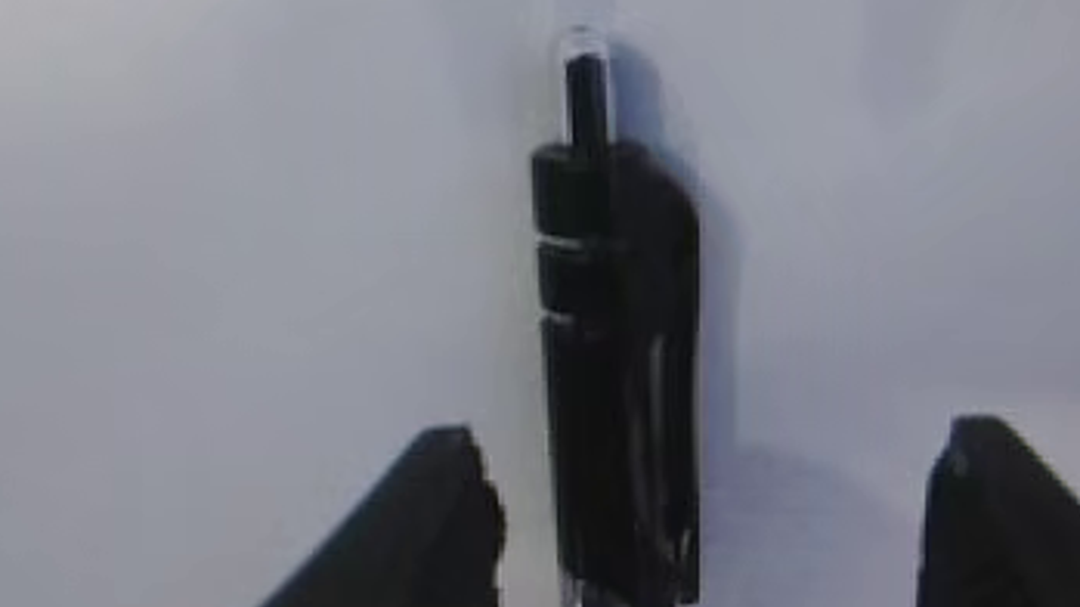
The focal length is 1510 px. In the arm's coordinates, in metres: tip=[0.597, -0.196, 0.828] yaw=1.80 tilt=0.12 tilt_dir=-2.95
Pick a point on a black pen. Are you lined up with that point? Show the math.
Black pen: at (617, 221)
Where the gripper would land: (694, 313)
Error right in the image ≈ -0.007 m
Error up in the image ≈ 0.010 m
Image right, in the arm's axes = (cos(yaw), sin(yaw)) = (cos(1.80), sin(1.80)) = (-0.227, 0.974)
Image up, in the arm's axes = (-sin(yaw), cos(yaw)) = (-0.974, -0.227)
Move = error right * image right + error up * image up = -0.007 * (-0.227, 0.974) + 0.010 * (-0.974, -0.227) = (-0.008, -0.009) m
New position = tip + move = (0.597, -0.196) + (-0.008, -0.009) = (0.589, -0.205) m
Length of the move = sqrt((-0.008)^2 + (-0.009)^2) = 0.012 m
Lined up (within 0.02 m)? 0.012 < 0.02, so yes
